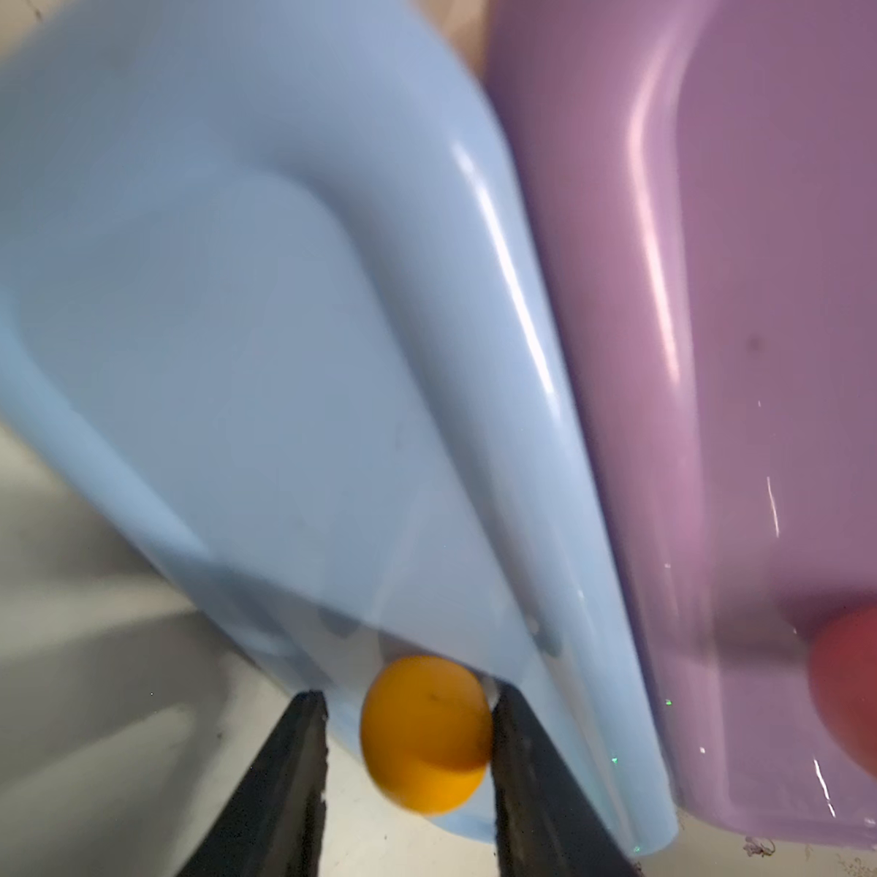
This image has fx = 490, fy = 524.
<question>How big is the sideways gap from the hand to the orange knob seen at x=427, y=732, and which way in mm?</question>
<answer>Right: 3mm.</answer>
